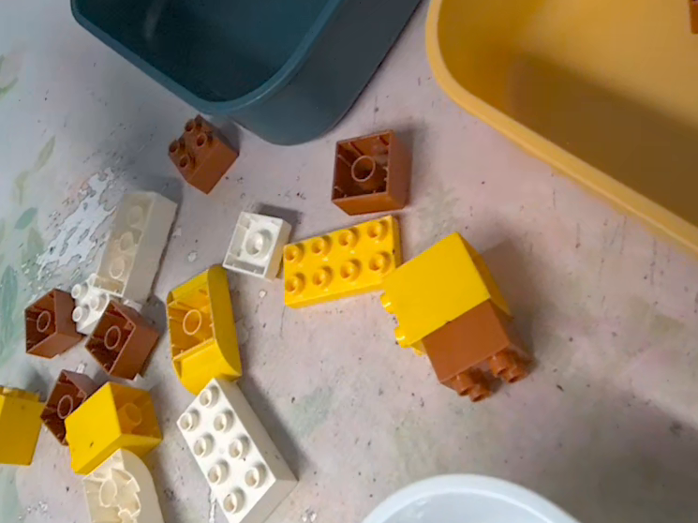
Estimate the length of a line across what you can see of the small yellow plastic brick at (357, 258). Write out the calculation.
True size ≈ 6.4 cm
Opposite edges: (282, 276), (399, 249)
Size in pixels = √((399 - 282)² + (276 - 249)²) = 120 px
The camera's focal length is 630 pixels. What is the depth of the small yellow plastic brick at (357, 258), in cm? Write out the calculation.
Distance = focal length · true size / size in pixels = 630 · 6.4 / 120 = 33.6 cm
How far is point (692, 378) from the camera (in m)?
0.230
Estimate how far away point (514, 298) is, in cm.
27.4
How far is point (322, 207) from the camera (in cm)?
34.8
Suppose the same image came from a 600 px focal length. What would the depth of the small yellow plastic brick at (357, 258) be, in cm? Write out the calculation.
Distance = focal length · true size / size in pixels = 600 · 6.4 / 120 = 32.0 cm
